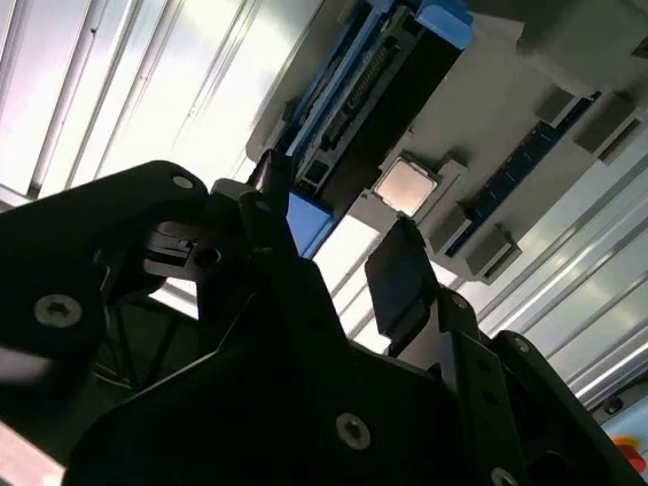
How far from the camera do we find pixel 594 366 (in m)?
0.421

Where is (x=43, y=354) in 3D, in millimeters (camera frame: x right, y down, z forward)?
(-36, 15, 57)

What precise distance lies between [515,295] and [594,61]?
26.3cm

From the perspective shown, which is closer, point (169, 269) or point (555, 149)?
point (169, 269)

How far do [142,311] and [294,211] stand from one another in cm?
134.8

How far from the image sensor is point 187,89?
0.972ft

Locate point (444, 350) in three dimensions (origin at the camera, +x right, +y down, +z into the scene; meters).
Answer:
(0.026, 0.023, 0.098)

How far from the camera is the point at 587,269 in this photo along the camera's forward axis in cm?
36.8

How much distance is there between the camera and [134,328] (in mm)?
1386

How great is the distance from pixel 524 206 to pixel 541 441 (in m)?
0.262

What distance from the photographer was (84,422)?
62 millimetres

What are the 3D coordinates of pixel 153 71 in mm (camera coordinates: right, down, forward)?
(-112, -112, 291)

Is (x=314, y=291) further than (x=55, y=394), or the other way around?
(x=314, y=291)

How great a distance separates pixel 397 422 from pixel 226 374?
3.0cm

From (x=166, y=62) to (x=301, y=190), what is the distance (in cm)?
18.5

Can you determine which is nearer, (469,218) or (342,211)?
(342,211)

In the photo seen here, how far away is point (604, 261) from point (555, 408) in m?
0.314

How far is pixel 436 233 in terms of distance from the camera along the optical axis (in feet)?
1.099

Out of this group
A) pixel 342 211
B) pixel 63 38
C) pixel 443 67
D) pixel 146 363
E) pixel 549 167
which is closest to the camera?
pixel 443 67

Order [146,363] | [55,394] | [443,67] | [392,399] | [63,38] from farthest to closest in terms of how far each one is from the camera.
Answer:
1. [146,363]
2. [63,38]
3. [443,67]
4. [392,399]
5. [55,394]

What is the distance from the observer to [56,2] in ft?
0.884

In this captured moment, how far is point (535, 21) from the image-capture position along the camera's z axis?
0.153m

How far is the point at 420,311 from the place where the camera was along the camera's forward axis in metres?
0.121
